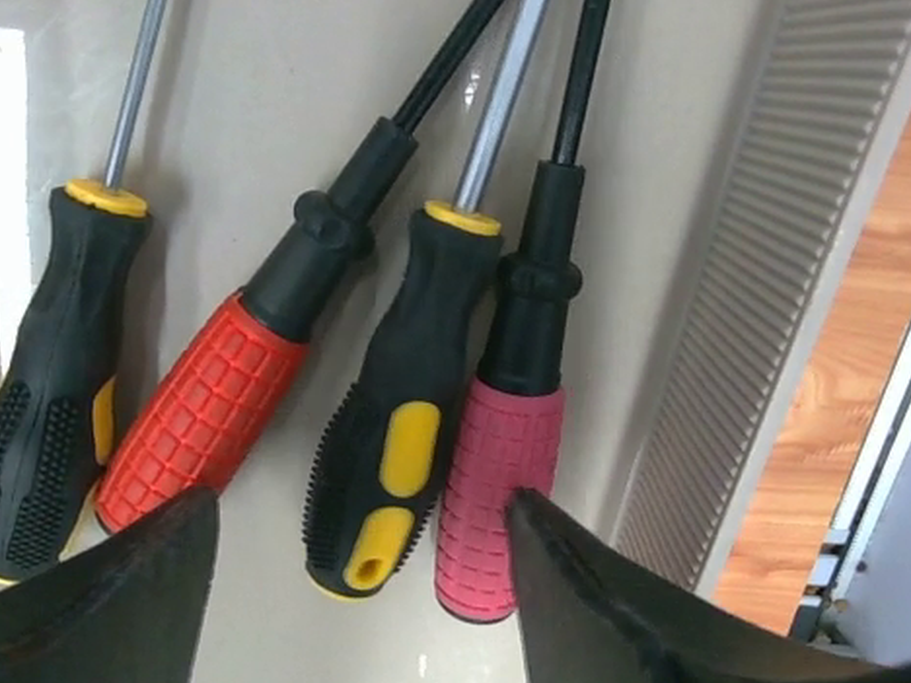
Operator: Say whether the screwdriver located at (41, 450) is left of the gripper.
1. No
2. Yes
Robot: 2
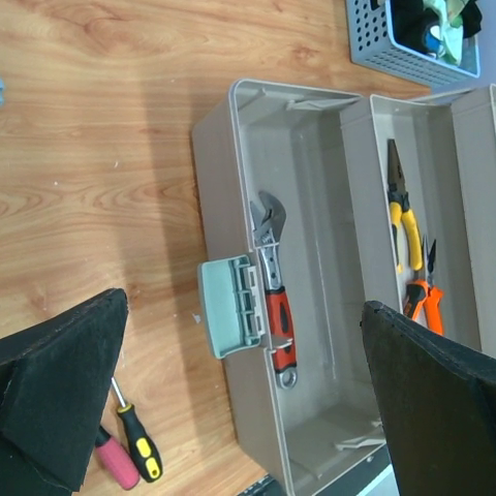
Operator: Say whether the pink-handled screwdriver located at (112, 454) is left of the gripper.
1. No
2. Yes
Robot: 2
